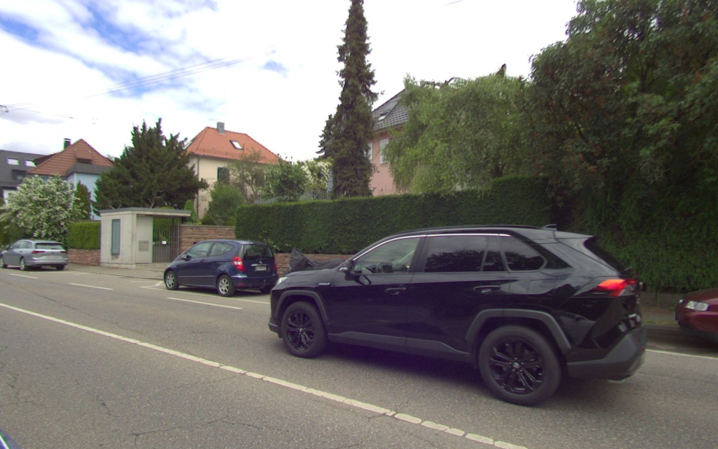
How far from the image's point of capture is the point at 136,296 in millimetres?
11544

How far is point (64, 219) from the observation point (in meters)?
27.2

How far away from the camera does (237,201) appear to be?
2545 centimetres

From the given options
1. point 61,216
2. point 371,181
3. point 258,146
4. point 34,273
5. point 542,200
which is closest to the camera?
point 542,200

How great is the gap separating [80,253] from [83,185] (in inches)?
828

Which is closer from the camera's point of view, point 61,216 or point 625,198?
point 625,198

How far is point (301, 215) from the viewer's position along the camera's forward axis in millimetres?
15055

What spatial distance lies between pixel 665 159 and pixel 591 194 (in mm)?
1501

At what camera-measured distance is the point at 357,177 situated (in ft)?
57.4

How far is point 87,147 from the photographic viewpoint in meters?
47.8

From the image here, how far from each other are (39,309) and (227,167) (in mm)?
29728

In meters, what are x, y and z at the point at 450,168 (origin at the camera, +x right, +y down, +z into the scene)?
(2.49, -1.49, 11.86)

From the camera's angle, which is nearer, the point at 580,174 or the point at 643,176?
the point at 643,176

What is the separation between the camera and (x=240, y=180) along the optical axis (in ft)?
115

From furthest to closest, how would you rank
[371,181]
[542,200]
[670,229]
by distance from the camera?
1. [371,181]
2. [542,200]
3. [670,229]

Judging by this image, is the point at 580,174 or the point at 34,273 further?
the point at 34,273

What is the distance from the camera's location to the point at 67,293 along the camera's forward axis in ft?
39.1

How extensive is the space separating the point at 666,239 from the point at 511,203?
3.27m

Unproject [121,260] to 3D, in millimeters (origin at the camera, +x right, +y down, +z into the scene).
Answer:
(-12299, 1802, 21858)

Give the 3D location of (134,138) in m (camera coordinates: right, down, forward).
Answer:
(-15.89, -5.90, 30.09)

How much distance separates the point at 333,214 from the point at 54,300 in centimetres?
801

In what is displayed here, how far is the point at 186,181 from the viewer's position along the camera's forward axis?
31862 millimetres

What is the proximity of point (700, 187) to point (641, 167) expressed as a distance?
112 centimetres
